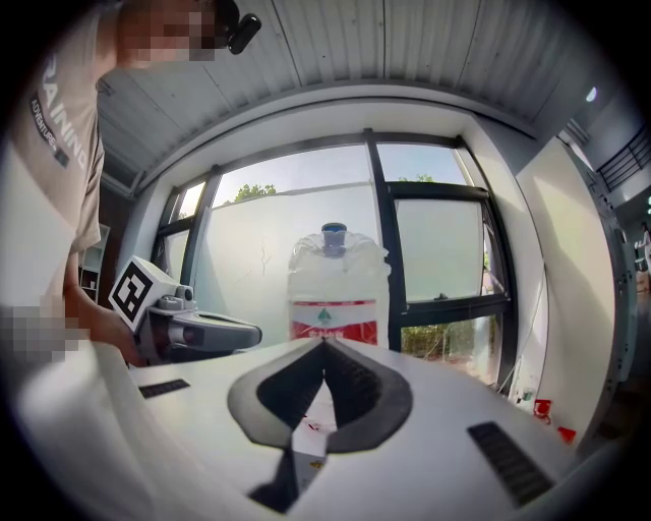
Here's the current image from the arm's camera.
* **bottle (x, y):** column 333, row 289
* **point column 331, row 228 or point column 281, row 153 farther away:** point column 281, row 153
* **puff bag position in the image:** not in view
